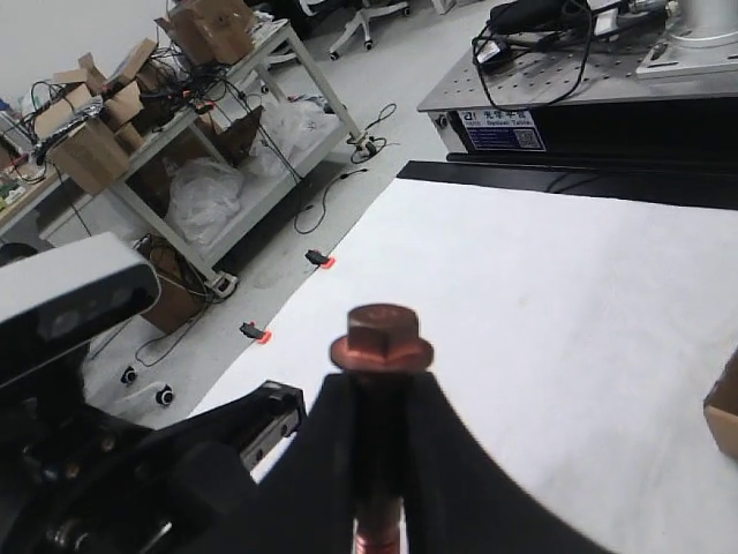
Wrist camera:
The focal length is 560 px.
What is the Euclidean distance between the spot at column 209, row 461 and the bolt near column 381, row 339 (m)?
0.078 metres

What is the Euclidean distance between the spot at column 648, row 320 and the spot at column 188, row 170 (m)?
2.749 metres

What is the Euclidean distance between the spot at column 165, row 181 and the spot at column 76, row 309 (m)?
2.974 metres

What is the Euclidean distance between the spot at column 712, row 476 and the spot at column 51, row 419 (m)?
0.364 metres

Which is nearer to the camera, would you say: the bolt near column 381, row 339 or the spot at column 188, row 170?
the bolt near column 381, row 339

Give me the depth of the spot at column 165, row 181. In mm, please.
2919 millimetres

